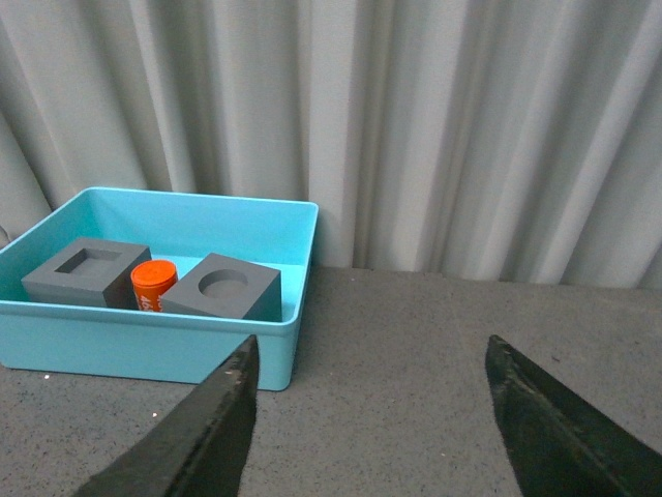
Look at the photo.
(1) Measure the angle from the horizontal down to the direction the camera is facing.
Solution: 31°
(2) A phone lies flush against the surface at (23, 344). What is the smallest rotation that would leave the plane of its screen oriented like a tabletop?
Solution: 85°
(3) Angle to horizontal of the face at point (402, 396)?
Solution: 0°
